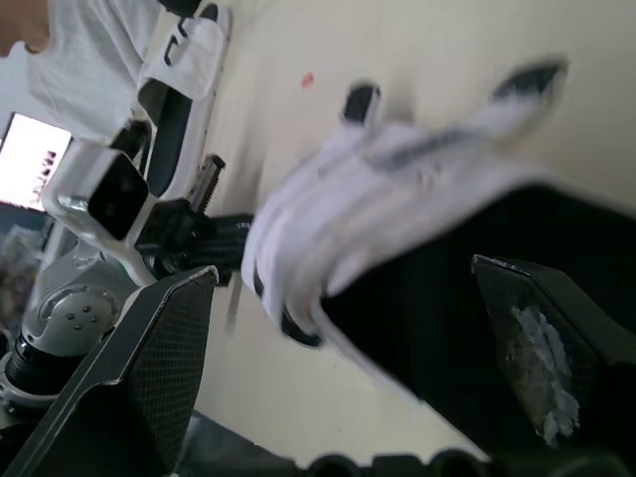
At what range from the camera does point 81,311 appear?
0.290m

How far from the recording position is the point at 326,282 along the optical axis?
5.44 inches

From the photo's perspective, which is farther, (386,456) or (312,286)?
(312,286)

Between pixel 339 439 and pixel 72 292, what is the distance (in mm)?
225

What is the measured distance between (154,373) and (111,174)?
17.2 cm

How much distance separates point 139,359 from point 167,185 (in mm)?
372

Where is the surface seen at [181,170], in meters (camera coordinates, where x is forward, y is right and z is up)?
(0.399, -0.142, 0.072)

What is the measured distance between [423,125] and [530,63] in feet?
0.172

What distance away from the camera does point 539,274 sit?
0.250 feet

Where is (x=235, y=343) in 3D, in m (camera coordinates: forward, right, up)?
(0.267, -0.058, -0.071)

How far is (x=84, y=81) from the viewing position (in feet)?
2.928

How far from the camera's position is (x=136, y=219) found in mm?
235

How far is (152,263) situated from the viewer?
24.7 centimetres

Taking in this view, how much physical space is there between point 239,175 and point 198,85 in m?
0.159

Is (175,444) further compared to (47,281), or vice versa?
(47,281)

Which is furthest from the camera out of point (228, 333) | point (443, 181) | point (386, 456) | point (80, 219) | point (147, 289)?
point (228, 333)

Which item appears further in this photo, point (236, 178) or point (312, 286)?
point (236, 178)

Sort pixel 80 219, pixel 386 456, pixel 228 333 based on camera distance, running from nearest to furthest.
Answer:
pixel 386 456
pixel 80 219
pixel 228 333

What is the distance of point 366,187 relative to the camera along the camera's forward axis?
0.468ft

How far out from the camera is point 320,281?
0.453 feet

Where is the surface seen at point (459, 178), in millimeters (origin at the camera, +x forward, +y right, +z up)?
(133, 48, 21)

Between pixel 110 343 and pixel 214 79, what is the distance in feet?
1.344

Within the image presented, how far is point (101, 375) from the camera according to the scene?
59mm
